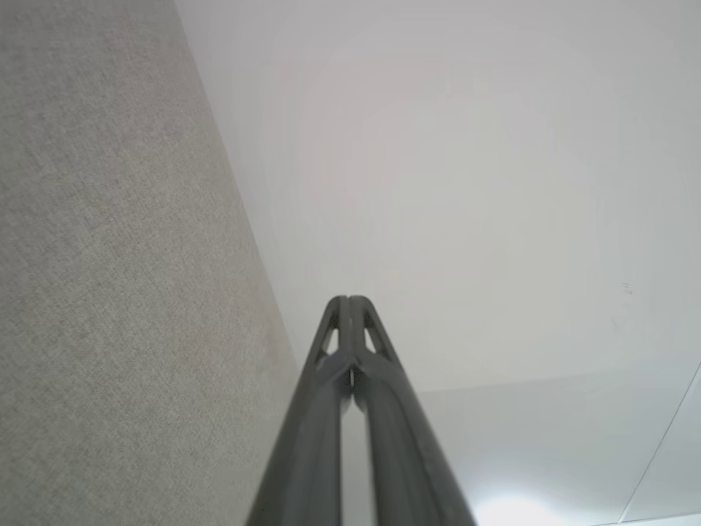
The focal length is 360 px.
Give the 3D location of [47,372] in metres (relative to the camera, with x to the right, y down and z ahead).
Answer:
(-0.134, 0.049, 0.158)

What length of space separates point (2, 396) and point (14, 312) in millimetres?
33

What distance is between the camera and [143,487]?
204 millimetres

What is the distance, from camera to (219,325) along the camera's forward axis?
0.998 ft

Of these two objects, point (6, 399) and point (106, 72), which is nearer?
point (6, 399)

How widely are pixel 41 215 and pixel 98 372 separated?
0.082m

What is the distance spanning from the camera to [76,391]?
170 millimetres

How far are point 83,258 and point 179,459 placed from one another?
142 mm

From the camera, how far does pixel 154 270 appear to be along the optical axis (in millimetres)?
234

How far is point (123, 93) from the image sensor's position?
8.96 inches

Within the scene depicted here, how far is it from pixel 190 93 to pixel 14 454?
0.293 metres

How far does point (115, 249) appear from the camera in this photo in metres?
0.203

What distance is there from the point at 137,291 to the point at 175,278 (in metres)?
0.039

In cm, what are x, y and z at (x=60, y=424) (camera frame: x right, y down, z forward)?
(-13.1, 7.3, 16.1)

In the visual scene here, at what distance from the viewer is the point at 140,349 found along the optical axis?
0.697 ft

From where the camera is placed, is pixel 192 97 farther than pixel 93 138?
Yes

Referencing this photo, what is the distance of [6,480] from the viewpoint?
0.137m

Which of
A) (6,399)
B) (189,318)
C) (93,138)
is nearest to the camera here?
(6,399)

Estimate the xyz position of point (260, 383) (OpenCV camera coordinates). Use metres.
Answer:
(-0.092, 0.124, 0.374)

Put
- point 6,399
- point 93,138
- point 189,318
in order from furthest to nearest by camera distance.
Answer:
point 189,318 → point 93,138 → point 6,399

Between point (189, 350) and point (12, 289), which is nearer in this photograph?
point (12, 289)

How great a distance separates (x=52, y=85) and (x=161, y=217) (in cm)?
9.7

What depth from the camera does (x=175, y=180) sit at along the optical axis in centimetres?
27.3
